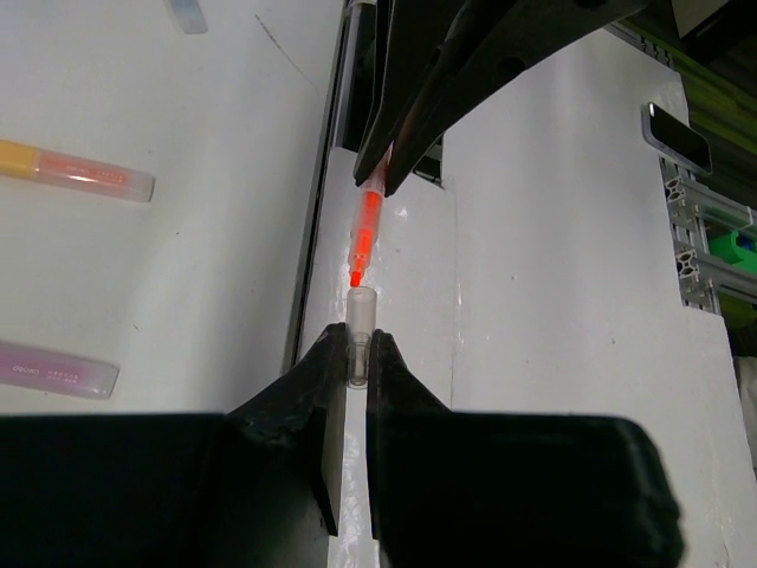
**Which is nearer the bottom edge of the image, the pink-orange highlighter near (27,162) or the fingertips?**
the fingertips

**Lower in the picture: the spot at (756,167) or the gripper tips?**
the gripper tips

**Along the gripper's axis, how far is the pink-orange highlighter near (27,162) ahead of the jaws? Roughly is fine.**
~19cm

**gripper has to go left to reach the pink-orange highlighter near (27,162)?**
yes

